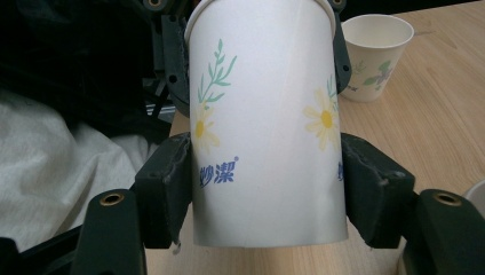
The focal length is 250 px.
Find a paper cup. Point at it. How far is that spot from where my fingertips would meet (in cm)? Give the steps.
Where the fingertips would meet: pixel (261, 151), depth ≈ 11.2 cm
Paper cup: pixel (265, 127), depth ≈ 8.8 cm
Ahead = object depth - fingertip depth = 8.8 - 11.2 = -2.4 cm
Right of the fingertips ≈ 0.0 cm
Down from the fingertips ≈ -1.0 cm
Total distance = √(ahead² + right² + down²) = √((-2.4)² + 0.0² + (-1.0)²) = 2.6 cm
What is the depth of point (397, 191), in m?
0.067
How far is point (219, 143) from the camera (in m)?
0.093
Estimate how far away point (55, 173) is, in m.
0.229
